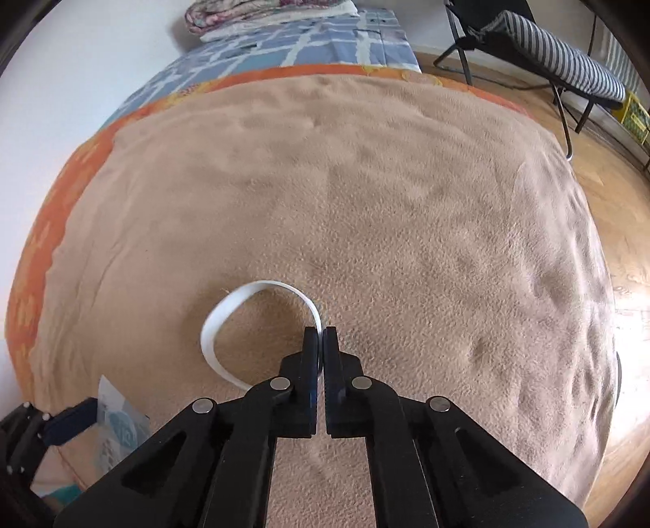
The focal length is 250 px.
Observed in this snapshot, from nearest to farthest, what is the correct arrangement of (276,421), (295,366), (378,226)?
(276,421), (295,366), (378,226)

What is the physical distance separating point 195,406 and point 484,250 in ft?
0.556

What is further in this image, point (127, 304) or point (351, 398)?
point (127, 304)

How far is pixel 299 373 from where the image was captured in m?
0.087

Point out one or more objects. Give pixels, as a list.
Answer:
- wooden floor [609, 202]
- striped cushion [560, 53]
- packet [118, 426]

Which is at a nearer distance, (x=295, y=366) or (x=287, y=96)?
(x=295, y=366)

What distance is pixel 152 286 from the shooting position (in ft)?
0.497

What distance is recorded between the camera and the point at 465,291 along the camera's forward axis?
127mm

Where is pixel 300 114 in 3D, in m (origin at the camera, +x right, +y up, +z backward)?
(-0.018, 0.147, -0.204)

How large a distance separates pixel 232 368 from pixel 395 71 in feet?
1.349

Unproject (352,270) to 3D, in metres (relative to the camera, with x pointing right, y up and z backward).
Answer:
(0.018, 0.000, -0.139)

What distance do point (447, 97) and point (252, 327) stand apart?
0.294 metres

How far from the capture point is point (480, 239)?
0.137 metres

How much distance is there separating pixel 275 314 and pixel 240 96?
261mm

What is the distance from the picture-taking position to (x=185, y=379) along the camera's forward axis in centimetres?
12.5

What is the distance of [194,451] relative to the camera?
4.6 centimetres

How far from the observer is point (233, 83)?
0.963 feet

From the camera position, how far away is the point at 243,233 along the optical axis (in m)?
0.157
